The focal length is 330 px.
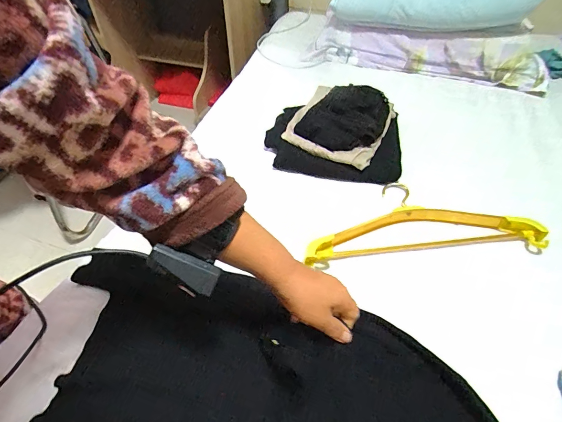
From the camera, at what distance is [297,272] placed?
35.3cm

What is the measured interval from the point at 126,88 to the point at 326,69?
100.3 cm

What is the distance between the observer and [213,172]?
317 millimetres

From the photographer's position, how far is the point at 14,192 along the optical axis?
4.416ft

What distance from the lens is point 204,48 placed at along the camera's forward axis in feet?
5.215

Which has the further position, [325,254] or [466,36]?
[466,36]

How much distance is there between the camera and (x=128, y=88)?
0.861 ft

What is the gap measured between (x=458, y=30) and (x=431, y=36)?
0.248 feet

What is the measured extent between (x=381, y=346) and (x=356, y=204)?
334 mm

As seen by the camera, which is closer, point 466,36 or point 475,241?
point 475,241

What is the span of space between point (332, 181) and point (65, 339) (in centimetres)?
54.2

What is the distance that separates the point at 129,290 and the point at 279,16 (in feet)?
4.995

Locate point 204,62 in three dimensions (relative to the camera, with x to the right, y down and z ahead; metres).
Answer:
(-0.385, -0.745, 1.650)

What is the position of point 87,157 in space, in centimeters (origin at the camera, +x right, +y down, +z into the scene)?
(-15.1, -4.2, 25.7)

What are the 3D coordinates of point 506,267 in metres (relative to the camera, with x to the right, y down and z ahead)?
(0.430, 0.107, 0.626)

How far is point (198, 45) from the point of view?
1.593 meters

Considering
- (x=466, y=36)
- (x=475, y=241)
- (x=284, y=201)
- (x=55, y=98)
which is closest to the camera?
(x=55, y=98)

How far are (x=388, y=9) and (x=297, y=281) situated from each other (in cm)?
92.6

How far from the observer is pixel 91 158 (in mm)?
258

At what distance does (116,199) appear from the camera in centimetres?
27.9

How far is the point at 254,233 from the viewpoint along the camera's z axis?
1.107 feet

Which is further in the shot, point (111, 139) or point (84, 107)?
point (111, 139)

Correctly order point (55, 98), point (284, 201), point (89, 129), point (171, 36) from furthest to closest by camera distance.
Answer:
point (171, 36), point (284, 201), point (89, 129), point (55, 98)
